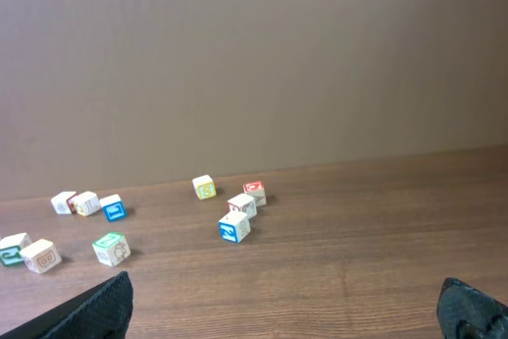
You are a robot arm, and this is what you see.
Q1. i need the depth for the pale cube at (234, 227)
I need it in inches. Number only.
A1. 16.8

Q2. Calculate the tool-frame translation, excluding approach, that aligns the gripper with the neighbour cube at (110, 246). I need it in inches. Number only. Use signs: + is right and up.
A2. [-9.0, -7.1]

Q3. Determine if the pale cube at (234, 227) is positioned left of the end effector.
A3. yes

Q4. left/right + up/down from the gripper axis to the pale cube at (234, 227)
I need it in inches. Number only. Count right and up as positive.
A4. [-2.7, -6.6]

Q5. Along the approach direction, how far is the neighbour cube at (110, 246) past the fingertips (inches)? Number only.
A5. 10.3

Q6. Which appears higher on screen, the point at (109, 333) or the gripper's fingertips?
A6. the gripper's fingertips

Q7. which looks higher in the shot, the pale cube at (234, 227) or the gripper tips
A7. the pale cube at (234, 227)

